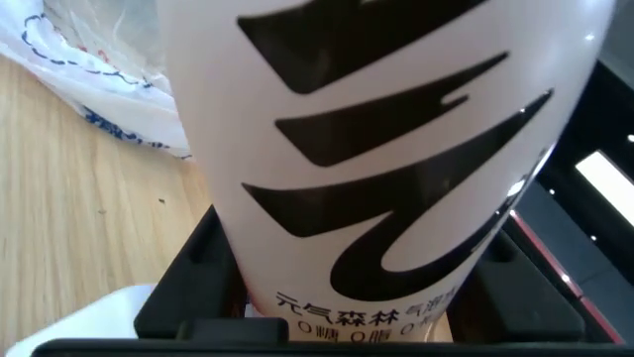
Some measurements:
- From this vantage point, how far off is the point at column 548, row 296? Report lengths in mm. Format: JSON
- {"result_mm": 72}
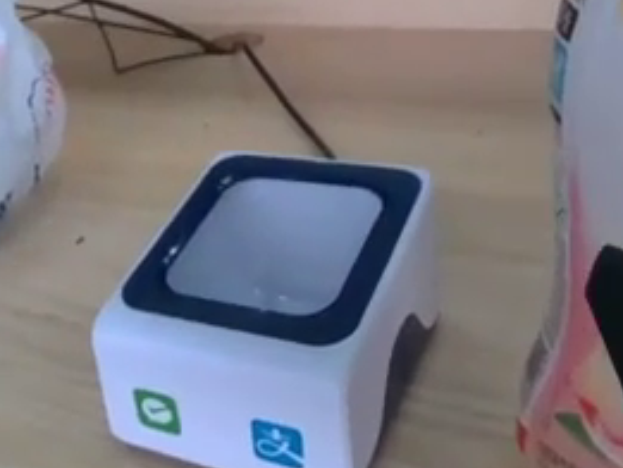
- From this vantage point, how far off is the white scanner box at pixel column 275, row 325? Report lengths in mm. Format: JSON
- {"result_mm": 240}
